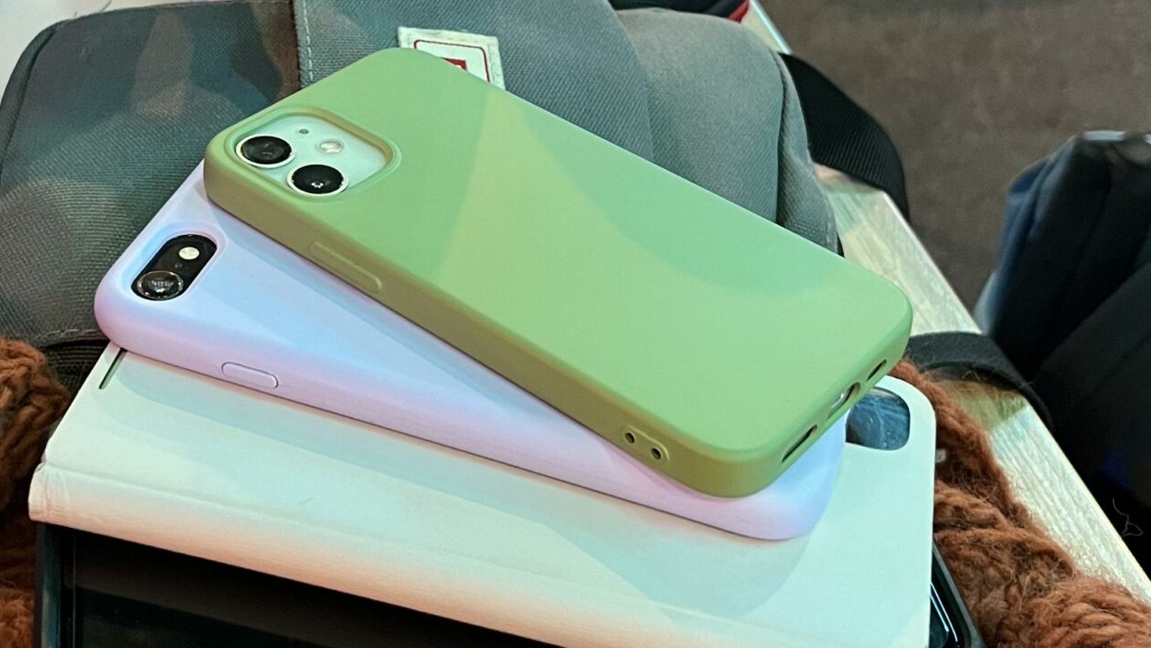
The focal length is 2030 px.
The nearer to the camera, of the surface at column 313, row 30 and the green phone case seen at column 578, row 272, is the green phone case seen at column 578, row 272.
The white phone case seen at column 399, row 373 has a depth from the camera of 14.9 in.
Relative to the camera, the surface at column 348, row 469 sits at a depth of 14.7 in.
